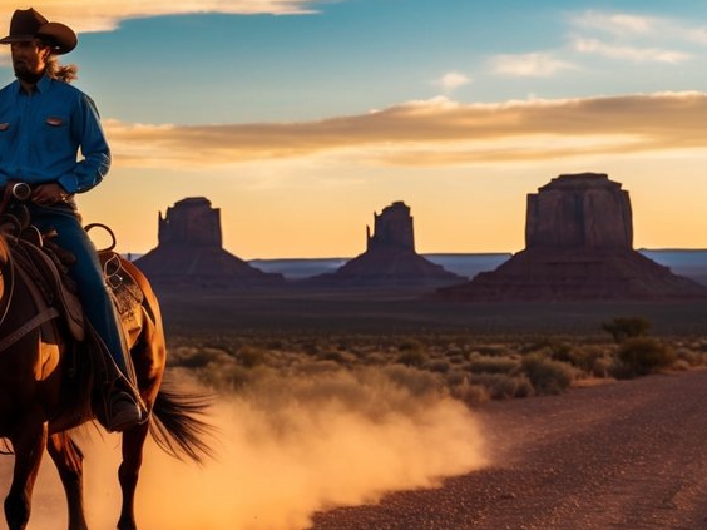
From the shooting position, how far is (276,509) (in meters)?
12.9

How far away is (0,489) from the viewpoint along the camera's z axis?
14747 millimetres

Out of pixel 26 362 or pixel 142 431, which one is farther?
pixel 142 431

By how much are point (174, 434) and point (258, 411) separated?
7602mm

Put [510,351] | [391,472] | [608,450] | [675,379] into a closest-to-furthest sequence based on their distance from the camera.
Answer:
[391,472], [608,450], [675,379], [510,351]

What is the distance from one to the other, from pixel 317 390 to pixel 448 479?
8.79 meters

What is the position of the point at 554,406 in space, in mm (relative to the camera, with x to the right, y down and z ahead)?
(4431, 3126, 29959)

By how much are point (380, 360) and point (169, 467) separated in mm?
35270

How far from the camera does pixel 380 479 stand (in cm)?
1608

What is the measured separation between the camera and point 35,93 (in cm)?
988

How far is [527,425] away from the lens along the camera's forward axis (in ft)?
81.1

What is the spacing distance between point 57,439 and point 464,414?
16.6 metres

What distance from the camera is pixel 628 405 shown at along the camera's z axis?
2974 cm

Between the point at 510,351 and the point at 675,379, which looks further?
the point at 510,351

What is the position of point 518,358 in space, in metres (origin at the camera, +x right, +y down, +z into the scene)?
(5.65, 3.23, 46.47)

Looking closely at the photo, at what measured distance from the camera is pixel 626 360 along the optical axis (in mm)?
46888

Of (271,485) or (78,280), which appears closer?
(78,280)

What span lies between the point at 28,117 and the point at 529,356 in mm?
31927

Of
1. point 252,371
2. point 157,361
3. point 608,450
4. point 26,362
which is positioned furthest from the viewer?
point 252,371

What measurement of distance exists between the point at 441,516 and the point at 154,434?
9.88 feet

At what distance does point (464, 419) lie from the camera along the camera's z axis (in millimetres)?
24757

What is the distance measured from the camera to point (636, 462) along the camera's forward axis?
1788 centimetres

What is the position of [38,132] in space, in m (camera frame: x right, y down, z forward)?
(-2.35, -0.99, 9.81)
